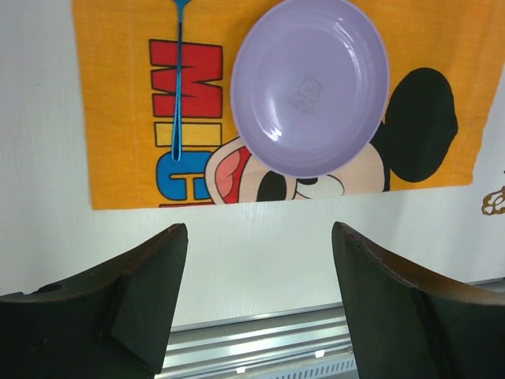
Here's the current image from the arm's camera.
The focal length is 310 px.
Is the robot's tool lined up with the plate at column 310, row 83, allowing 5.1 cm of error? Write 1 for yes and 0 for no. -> 0
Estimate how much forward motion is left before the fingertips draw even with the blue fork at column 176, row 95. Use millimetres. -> About 204 mm.
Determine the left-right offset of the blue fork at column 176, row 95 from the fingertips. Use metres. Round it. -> Something like 0.09 m to the left.
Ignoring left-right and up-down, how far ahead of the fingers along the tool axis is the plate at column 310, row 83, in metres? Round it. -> Approx. 0.25 m.
